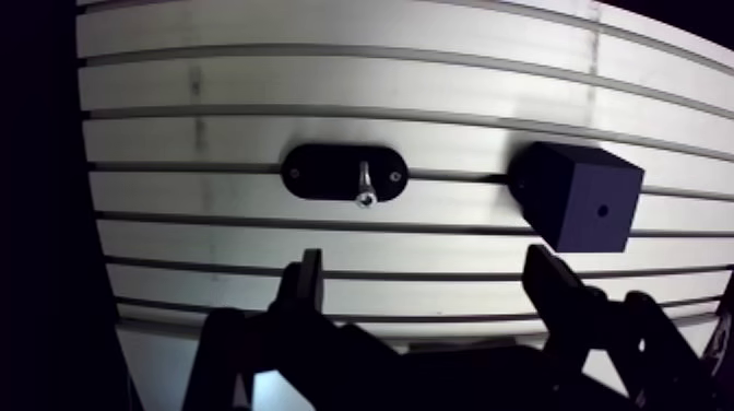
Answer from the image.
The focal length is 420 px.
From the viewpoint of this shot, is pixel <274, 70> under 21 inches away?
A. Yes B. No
A. Yes
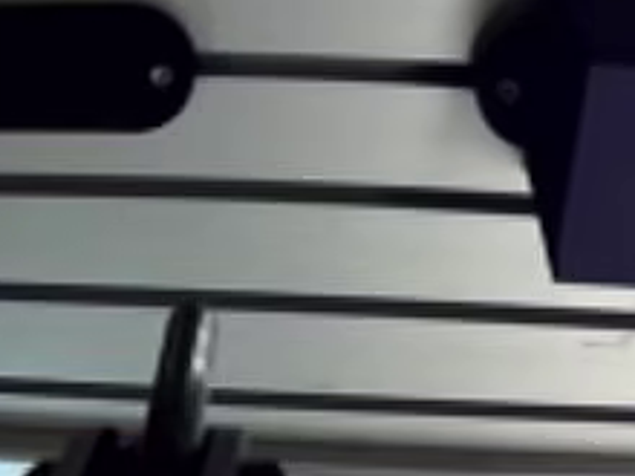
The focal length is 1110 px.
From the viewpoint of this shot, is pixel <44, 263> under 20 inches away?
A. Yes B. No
A. Yes
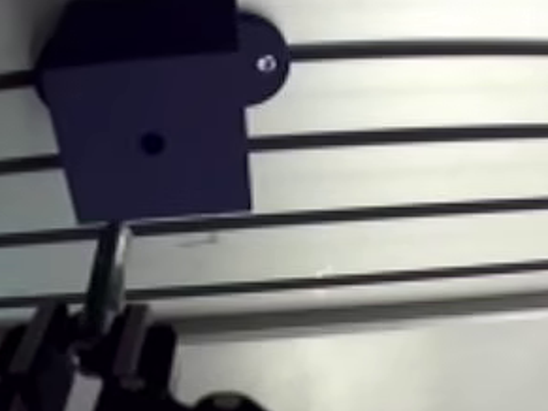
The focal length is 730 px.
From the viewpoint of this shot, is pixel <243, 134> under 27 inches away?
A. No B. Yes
B. Yes
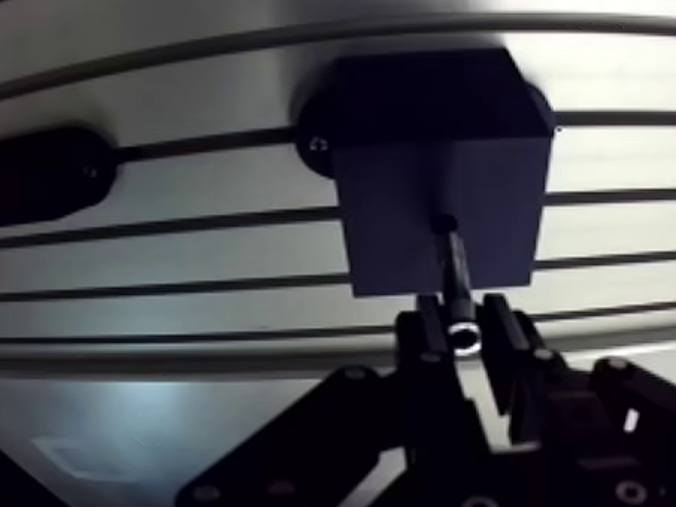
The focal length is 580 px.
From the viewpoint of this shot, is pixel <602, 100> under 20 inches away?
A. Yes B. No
A. Yes
